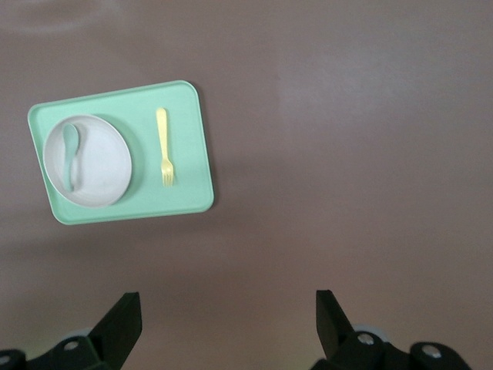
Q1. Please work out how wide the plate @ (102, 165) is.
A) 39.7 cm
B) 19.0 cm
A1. B

